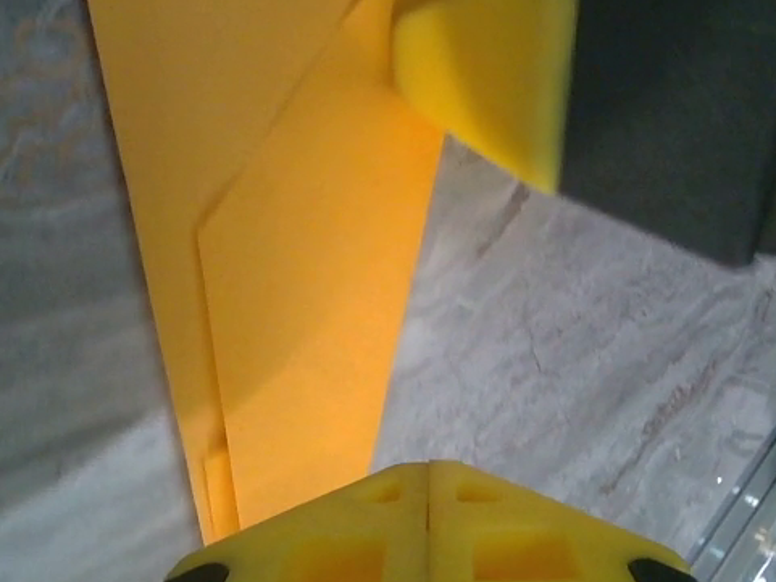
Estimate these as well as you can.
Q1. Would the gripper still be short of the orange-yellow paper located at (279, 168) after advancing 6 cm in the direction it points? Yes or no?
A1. No

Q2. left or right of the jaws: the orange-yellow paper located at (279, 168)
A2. Left, no doubt.

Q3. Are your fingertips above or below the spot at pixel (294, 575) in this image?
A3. The fingertips appear above the spot at pixel (294, 575) in the image.

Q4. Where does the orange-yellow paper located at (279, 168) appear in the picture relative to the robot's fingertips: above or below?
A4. In the picture, the orange-yellow paper located at (279, 168) is above the robot's fingertips.

